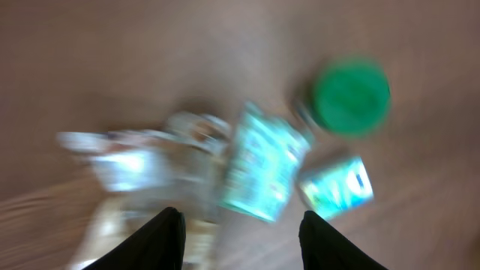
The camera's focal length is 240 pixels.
Q1. If the photo were mistakenly rotated 180 degrees and then flipped left-to-right, which side of centre would the teal packet seen at (335, 187) be on, left or right?
(A) right (B) left
A1. (A)

Q2. Would a gripper starting at the left edge of the image have less or more risk of hitting the teal packet seen at (335, 187) than one at the right edge?
(A) less (B) more
A2. (A)

